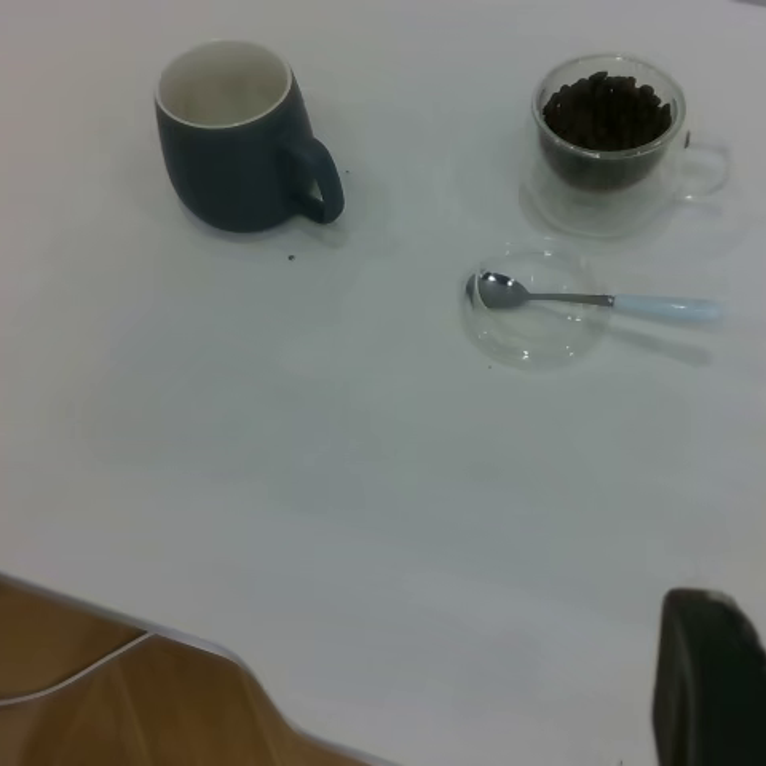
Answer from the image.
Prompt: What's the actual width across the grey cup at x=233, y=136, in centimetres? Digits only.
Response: 9.3

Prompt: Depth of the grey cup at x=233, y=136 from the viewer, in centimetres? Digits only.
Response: 54.3

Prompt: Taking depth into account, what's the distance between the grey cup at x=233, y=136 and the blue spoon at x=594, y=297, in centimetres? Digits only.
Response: 22.7

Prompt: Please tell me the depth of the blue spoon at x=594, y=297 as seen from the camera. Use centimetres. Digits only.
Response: 57.5

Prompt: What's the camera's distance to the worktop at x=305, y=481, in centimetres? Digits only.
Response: 52.0

